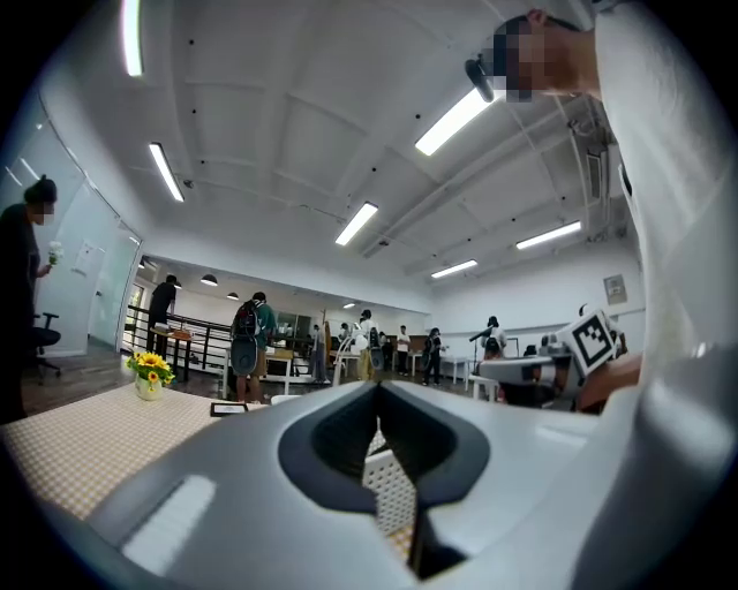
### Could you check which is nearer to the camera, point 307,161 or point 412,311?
point 307,161

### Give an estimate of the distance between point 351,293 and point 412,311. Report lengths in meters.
2.03

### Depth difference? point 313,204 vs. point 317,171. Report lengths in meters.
0.70

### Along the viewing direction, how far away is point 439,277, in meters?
5.20

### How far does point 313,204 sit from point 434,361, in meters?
4.54

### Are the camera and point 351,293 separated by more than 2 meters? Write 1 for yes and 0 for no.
1

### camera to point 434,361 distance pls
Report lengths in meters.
4.10

